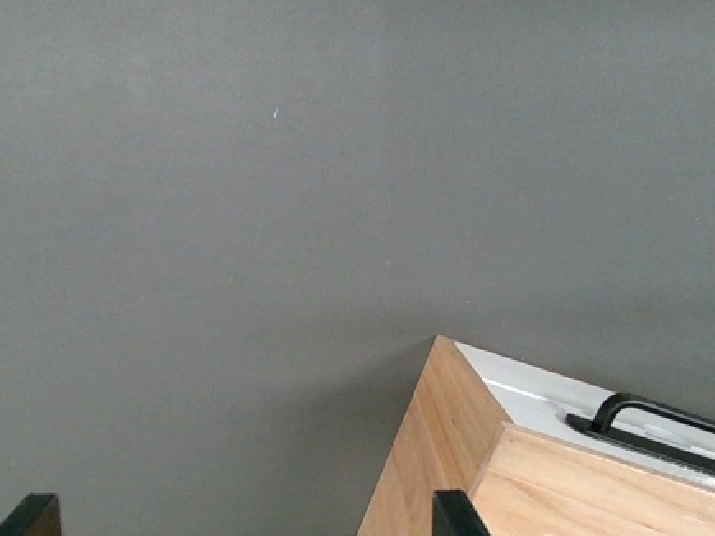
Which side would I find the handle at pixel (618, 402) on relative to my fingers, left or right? Right.
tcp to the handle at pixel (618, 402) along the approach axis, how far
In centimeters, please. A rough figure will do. Roughly 28 cm.
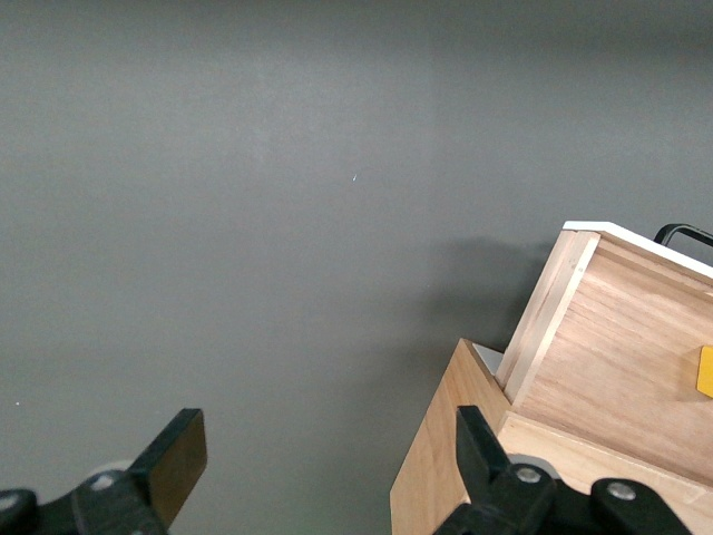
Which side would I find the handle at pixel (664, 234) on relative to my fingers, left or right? Right.
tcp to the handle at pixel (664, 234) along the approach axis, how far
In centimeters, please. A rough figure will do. Roughly 25 cm.
